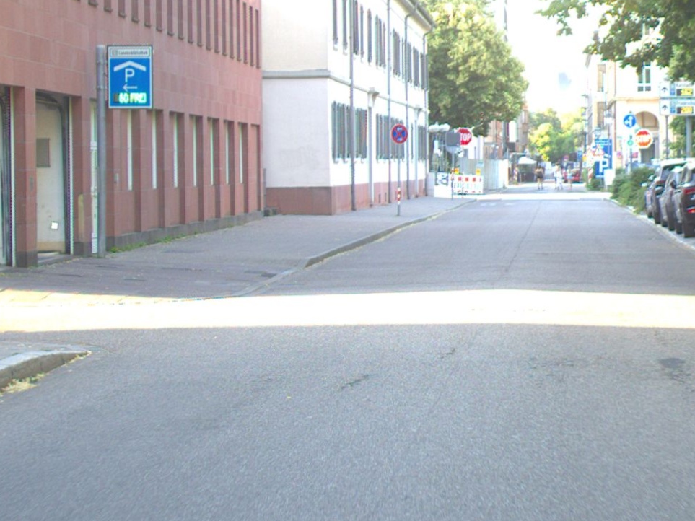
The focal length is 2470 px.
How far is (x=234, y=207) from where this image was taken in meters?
56.3

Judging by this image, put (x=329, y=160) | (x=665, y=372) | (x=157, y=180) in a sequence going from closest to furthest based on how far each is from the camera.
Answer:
(x=665, y=372), (x=157, y=180), (x=329, y=160)

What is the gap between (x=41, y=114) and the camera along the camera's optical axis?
3455 cm

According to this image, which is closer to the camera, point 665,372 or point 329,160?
point 665,372

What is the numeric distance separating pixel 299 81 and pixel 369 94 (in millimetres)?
5889

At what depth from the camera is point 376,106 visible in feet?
261

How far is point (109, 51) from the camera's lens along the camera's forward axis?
3927 cm

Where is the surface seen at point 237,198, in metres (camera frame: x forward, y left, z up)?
(56.56, 2.50, 1.41)

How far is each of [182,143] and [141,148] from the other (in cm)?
565

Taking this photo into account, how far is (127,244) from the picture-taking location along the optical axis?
39408 mm

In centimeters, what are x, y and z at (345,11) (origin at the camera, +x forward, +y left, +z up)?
(7047, 7, 704)

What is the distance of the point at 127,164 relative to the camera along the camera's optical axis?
39.3 m

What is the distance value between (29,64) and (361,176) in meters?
40.2

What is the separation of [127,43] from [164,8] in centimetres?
631

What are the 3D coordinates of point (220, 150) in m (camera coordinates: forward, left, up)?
(53.98, 2.75, 2.38)

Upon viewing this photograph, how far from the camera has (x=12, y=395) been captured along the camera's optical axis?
17.2m

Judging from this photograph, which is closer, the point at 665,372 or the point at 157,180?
the point at 665,372

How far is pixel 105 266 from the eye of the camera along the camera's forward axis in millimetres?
36062

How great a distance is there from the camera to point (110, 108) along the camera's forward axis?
41.0m

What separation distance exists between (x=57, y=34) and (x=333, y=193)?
3572cm

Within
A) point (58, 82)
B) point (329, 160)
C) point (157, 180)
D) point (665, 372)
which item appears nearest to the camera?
point (665, 372)

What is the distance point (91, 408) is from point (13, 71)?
16253 mm

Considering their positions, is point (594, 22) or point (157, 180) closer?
point (157, 180)
